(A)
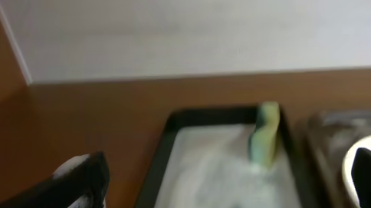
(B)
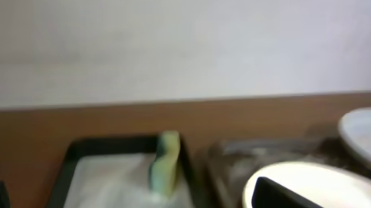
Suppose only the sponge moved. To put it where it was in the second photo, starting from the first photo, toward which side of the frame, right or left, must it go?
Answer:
left
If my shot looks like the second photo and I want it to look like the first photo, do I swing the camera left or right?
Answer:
left
